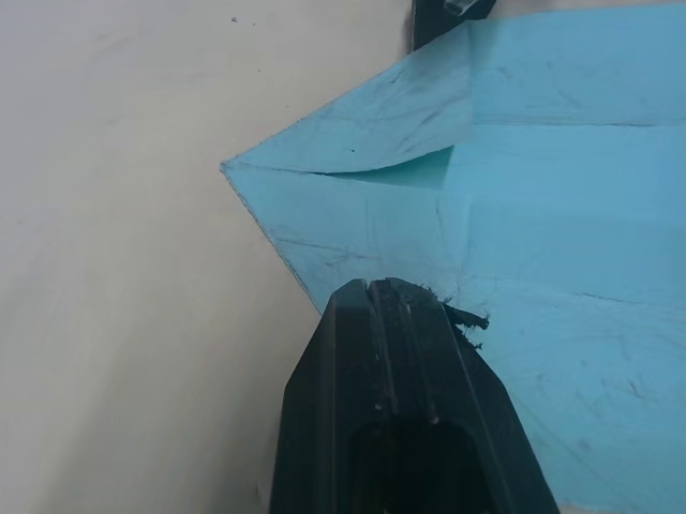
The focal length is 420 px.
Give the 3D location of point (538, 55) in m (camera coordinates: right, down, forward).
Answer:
(0.063, -0.065, 0.134)

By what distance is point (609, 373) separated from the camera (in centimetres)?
8.4

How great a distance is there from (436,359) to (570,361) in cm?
4.0

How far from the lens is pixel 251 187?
0.390 feet

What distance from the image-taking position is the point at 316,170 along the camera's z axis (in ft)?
0.390

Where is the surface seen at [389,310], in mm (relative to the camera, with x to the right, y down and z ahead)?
(8, 9, 72)

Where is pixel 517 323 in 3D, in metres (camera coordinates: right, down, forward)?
(0.038, 0.015, 0.092)

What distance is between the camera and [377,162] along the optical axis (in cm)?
11.8

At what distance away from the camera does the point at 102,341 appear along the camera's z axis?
10.1cm

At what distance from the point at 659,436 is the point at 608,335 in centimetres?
2.0

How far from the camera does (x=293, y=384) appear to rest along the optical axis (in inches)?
2.61

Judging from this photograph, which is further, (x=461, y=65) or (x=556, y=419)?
(x=461, y=65)

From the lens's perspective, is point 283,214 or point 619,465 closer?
point 619,465

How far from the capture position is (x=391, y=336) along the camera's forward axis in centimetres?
6.6

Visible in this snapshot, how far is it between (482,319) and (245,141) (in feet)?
0.298

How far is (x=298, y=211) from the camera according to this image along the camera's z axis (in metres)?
0.113

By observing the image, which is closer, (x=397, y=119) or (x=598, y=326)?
(x=598, y=326)

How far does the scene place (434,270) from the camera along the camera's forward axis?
3.93 inches

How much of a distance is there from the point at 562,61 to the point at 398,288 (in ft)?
0.338

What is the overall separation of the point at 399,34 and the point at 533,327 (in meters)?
0.119

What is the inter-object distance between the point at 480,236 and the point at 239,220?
2.49 inches
